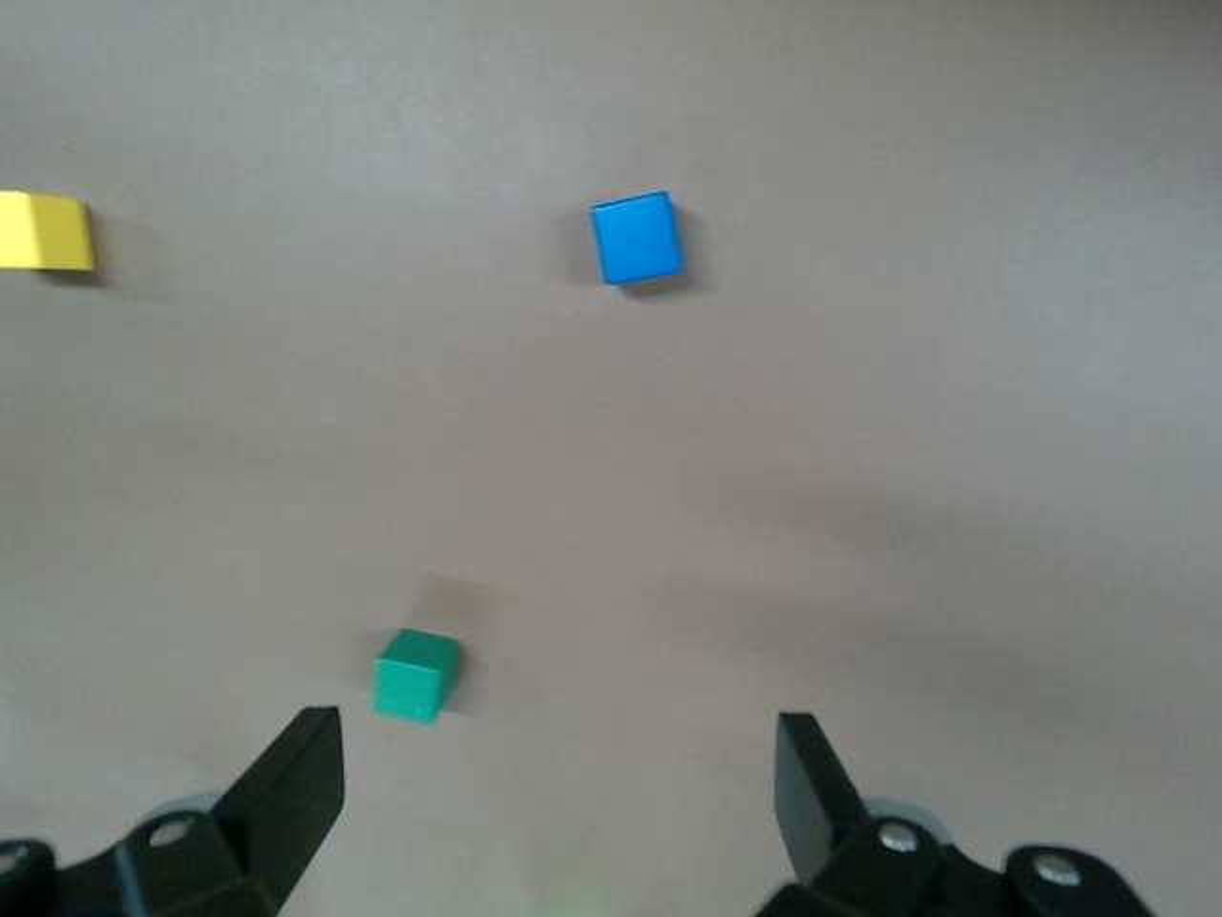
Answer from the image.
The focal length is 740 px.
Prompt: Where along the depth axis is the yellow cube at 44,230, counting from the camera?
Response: 0.507 metres

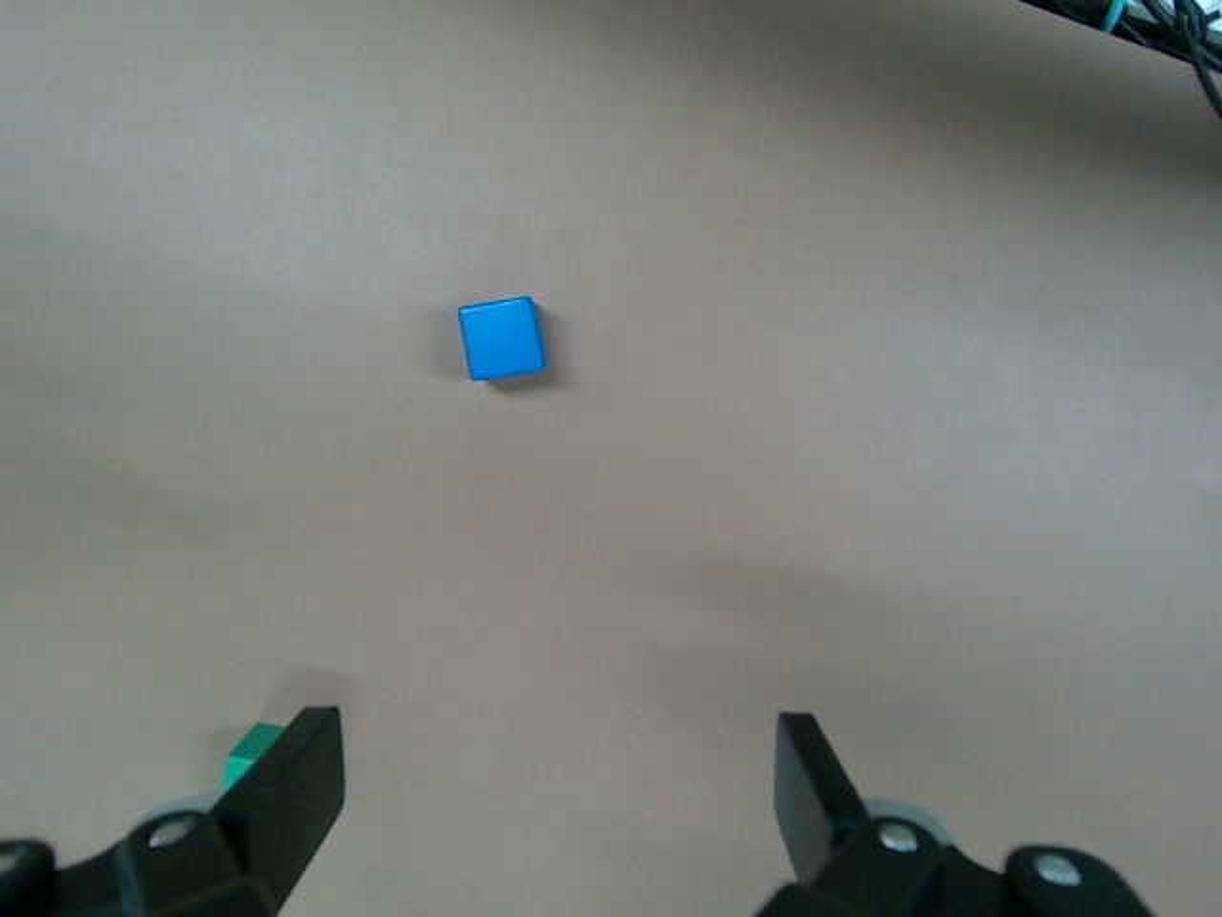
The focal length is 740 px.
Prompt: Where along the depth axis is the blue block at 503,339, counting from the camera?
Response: 0.493 metres

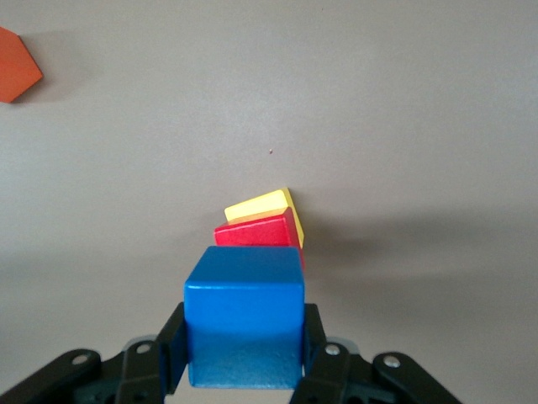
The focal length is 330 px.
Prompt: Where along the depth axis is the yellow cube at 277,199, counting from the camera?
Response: 0.252 metres

